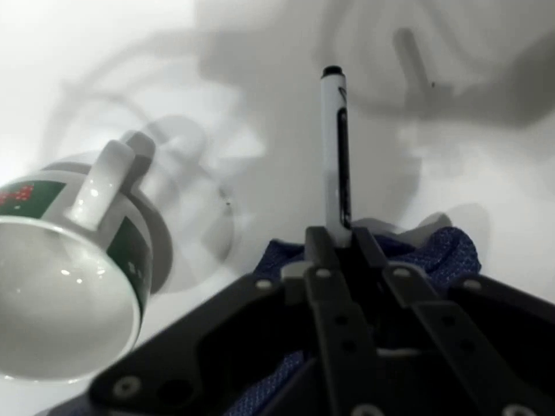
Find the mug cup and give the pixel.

(x=31, y=300)

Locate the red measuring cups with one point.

Not in view.

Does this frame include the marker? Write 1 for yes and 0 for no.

1

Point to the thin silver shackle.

No thin silver shackle in view.

